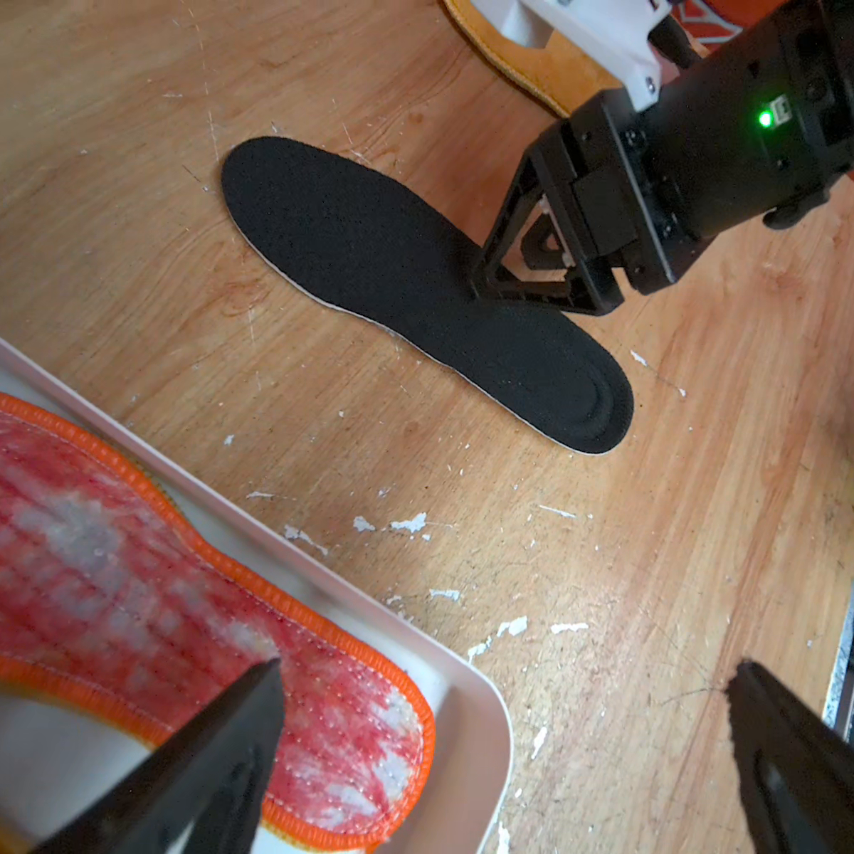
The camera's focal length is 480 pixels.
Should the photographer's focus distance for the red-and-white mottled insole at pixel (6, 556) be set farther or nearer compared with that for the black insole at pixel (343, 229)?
nearer
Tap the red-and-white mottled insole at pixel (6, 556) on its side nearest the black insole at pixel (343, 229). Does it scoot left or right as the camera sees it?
left
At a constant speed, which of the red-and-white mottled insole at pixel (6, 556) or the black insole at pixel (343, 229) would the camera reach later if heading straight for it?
the black insole
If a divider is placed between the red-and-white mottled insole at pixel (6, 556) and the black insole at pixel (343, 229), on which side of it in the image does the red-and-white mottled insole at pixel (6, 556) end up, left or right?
left
